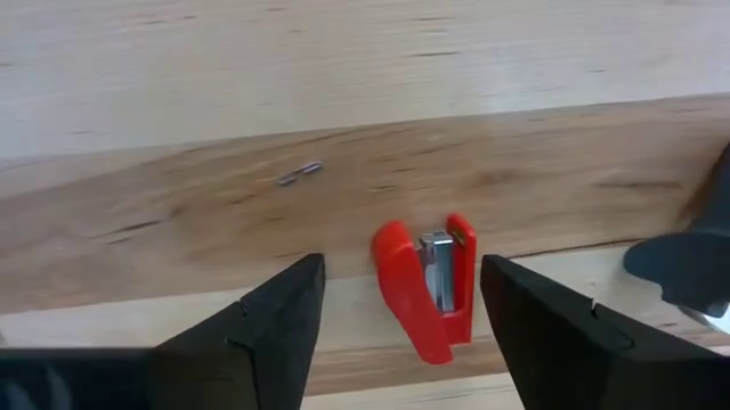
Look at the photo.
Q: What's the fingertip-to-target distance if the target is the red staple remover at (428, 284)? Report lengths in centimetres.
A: About 1.6cm from the red staple remover at (428, 284).
